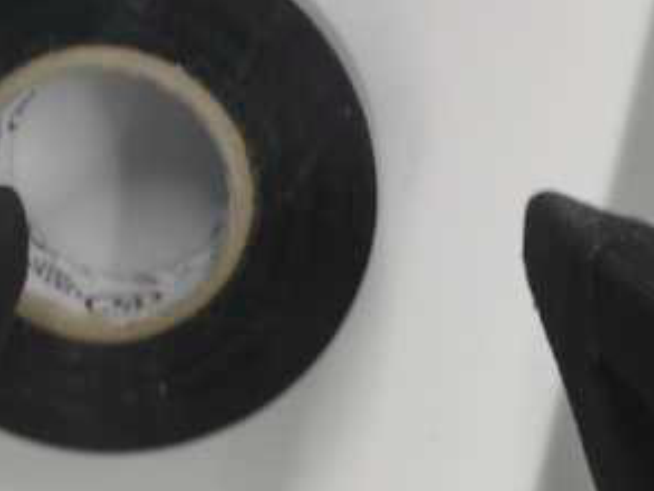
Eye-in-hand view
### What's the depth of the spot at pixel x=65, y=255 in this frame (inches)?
Roughly 7.4 in from the viewpoint.

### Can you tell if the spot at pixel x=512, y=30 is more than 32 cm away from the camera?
No.

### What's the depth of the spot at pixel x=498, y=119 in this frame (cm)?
Its depth is about 19.2 cm.

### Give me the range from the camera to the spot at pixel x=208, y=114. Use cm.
Its depth is about 17.1 cm.

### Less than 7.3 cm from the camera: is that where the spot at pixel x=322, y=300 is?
No.

